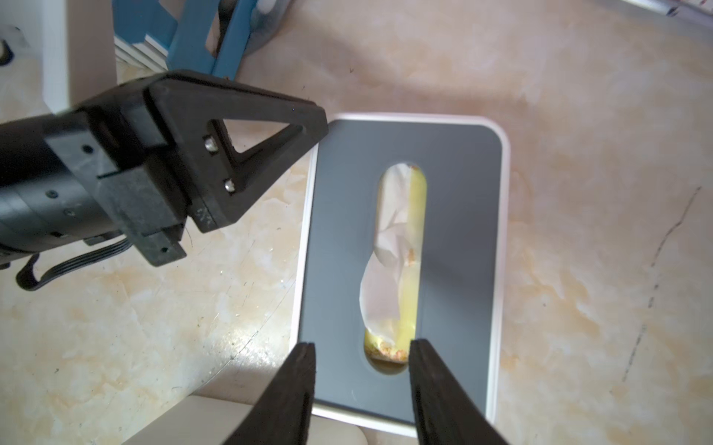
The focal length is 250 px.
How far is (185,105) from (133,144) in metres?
0.03

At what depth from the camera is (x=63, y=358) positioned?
10.03 inches

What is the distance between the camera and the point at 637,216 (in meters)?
0.19

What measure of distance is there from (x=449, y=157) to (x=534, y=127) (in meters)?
0.11

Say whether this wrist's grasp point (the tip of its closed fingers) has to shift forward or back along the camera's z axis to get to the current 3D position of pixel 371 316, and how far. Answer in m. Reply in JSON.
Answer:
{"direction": "forward", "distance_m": 0.051}

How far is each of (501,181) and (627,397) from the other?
0.595 ft

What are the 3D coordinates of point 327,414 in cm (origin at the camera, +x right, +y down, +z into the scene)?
(-1.9, 11.2, 15.3)

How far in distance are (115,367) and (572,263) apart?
42.0 centimetres

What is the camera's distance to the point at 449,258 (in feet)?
0.49

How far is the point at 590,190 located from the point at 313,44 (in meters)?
0.27

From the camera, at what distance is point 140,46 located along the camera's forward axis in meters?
0.19

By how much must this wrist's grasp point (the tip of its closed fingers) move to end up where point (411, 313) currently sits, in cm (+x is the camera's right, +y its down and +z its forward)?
(3.1, 0.2, 5.4)

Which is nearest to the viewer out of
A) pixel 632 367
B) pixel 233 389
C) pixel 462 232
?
pixel 462 232

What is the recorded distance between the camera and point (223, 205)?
5.26 inches

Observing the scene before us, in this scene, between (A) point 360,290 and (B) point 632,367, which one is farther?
(B) point 632,367

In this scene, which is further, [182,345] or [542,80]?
[182,345]

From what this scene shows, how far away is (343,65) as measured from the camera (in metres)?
0.23

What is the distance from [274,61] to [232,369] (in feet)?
0.91

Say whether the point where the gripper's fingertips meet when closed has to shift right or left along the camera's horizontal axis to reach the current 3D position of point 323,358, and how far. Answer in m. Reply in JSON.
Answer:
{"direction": "left", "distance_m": 0.022}

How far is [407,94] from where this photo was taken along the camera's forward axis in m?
0.22

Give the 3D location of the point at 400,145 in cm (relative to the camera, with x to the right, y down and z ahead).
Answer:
(2.7, -4.3, 15.7)

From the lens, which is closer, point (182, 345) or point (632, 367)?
point (632, 367)

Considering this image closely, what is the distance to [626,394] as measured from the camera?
0.589ft

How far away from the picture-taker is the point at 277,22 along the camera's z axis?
0.24 metres

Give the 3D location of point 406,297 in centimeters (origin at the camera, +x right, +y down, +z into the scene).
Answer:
(2.9, 4.4, 15.0)

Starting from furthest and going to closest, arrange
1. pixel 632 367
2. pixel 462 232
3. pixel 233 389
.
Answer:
pixel 233 389
pixel 632 367
pixel 462 232

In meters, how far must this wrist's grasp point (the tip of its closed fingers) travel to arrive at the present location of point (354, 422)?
0.09
